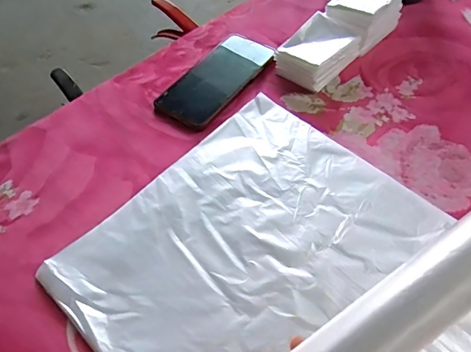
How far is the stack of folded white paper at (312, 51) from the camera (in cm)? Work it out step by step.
Edge pixels: (287, 79), (344, 26)
Actual span across the view ≈ 9.6 cm
Span in the image = √((344 - 287)² + (79 - 26)²) = 78 px
Focal length ≈ 430 px
Distance = focal length × actual span / span in the image = 430 × 9.6 / 78 = 52.9 cm
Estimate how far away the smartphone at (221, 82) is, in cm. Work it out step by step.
Edge pixels: (173, 118), (253, 40)
Actual span across the view ≈ 14.0 cm
Span in the image = √((253 - 173)² + (118 - 40)²) = 112 px
Distance = focal length × actual span / span in the image = 430 × 14.0 / 112 = 53.8 cm
